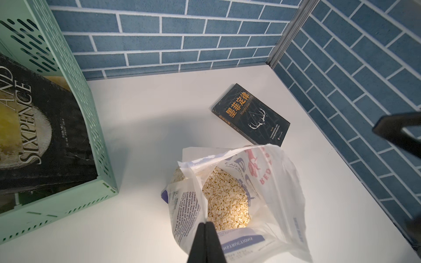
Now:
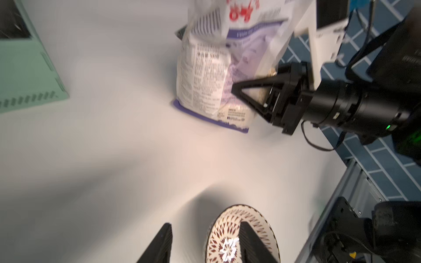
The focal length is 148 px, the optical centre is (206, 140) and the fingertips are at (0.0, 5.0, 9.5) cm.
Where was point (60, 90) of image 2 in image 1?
[112, 193]
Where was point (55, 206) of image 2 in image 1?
out of view
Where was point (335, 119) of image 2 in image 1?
out of view
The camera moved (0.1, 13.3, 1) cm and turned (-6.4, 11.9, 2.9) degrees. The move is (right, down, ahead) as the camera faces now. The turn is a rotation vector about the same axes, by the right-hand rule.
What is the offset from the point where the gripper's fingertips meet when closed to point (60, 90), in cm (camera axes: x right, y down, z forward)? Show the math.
Match in image 1: (112, 193)
Lens distortion: small
Corrected for the turn = (112, 193) rotated by (6.4, -11.9, -2.9) degrees = (70, 188)
Disparity in y = 188 - 90 = 98 px
Pixels from centre = 188 - 140 = 48 px
Depth = (focal length × move down - pixels from centre × move ahead) / disparity = (148 × 13.3 - 48 × 1) / 98 = (1968.4 - 48) / 98 = 1920.4 / 98 = 19.6 cm
Right of the camera ≈ -19.3 cm
Down from the camera ≈ -6.3 cm
Offset = (right, down, depth) - fingertips = (-19.3, -6.3, 19.6) - (0.0, 5.0, 9.5) = (-19.3, -11.3, 10.1) cm
Between the fingers? no
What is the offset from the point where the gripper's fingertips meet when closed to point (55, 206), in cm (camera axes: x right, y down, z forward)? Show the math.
Match in image 1: out of view, so can't triangulate
Depth by eye ≈ 17.6 cm
Right of the camera ≈ -18.0 cm
Down from the camera ≈ 7.3 cm
Offset = (right, down, depth) - fingertips = (-18.0, 7.3, 17.6) - (0.0, 5.0, 9.5) = (-18.0, 2.3, 8.1) cm
Between the fingers? no
